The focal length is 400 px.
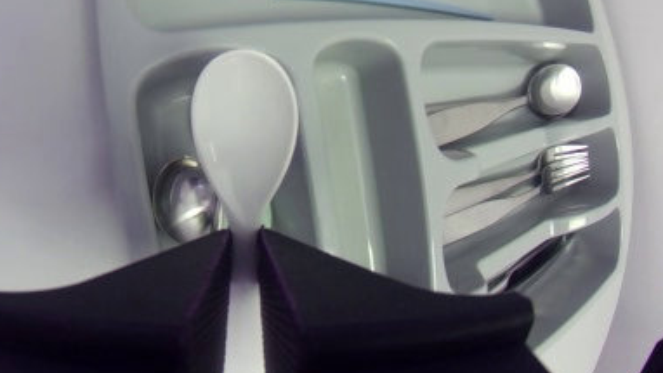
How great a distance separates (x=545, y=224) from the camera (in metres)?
0.254

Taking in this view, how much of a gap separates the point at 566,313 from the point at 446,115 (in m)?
0.176

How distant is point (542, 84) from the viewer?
0.888 ft

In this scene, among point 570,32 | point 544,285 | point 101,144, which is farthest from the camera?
point 544,285

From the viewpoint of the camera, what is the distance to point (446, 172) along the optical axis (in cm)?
17.0

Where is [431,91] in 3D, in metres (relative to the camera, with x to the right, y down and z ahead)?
(0.061, -0.054, 0.225)

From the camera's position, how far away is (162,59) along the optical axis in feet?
0.397

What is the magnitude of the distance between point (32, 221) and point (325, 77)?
0.143 meters

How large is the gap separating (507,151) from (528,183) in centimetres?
5.6

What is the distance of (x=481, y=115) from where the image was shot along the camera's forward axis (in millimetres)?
239

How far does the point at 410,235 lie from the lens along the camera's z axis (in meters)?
0.176

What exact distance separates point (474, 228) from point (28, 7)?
0.273 metres

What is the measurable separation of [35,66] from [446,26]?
186 millimetres

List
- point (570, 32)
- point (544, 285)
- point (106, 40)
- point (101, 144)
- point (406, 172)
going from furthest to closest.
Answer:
point (544, 285), point (570, 32), point (406, 172), point (101, 144), point (106, 40)

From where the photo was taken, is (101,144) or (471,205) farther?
(471,205)

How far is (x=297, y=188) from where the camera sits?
0.497 feet

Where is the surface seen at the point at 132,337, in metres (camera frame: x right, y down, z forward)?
(-0.020, 0.017, 0.037)

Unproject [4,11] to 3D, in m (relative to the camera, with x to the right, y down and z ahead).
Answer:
(-0.139, -0.074, 0.114)

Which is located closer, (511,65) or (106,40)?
(106,40)

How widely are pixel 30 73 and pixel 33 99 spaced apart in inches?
0.46

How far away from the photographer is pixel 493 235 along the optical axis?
0.789ft

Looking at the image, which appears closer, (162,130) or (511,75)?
(162,130)

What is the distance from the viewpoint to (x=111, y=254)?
14.5cm
